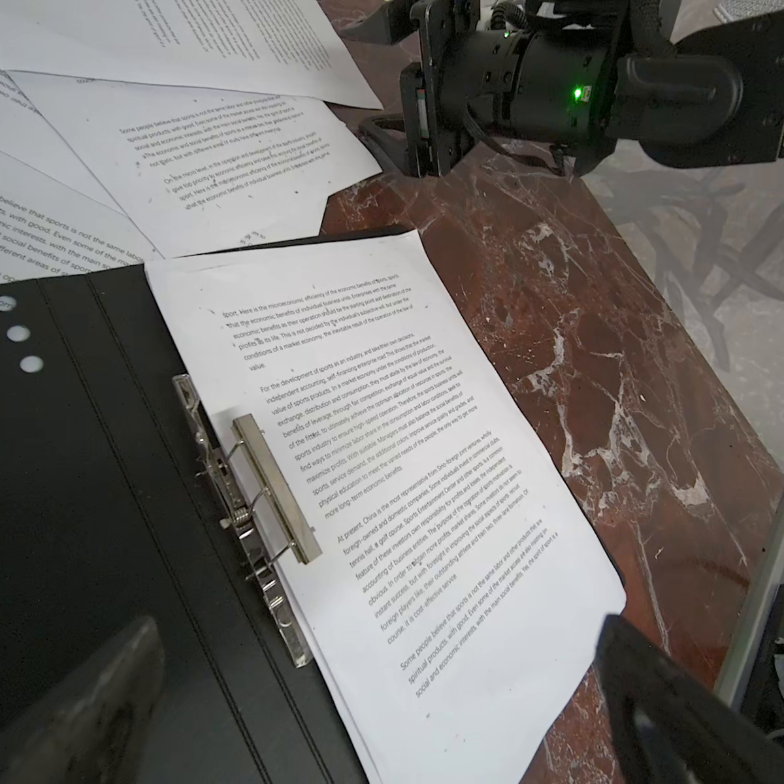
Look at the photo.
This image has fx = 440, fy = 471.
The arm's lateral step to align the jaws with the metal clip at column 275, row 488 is 4.4 centimeters to the left.
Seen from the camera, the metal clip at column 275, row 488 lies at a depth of 19.7 centimeters.
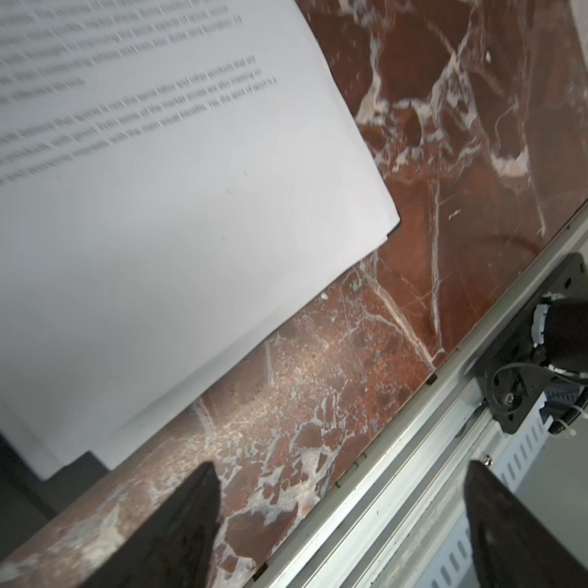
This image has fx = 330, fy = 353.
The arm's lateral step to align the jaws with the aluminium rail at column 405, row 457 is 4.8 centimeters to the right.
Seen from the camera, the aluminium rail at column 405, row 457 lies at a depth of 23.4 centimeters.
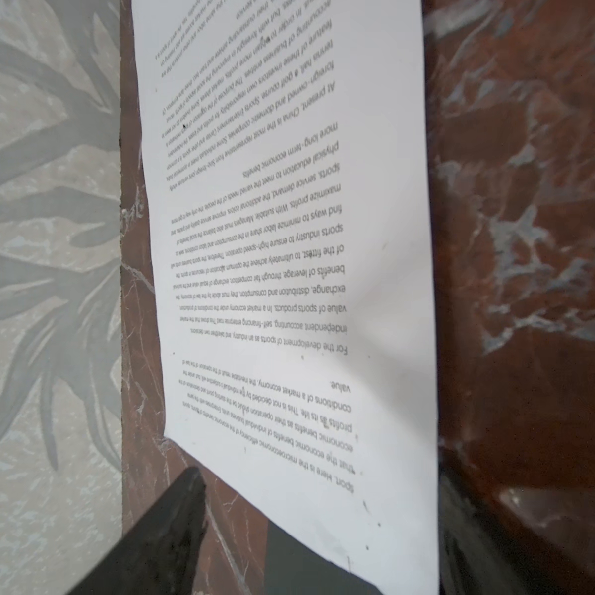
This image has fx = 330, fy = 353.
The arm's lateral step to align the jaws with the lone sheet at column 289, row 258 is 0.9 centimeters to the left.
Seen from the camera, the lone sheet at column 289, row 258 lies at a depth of 12.9 centimeters.
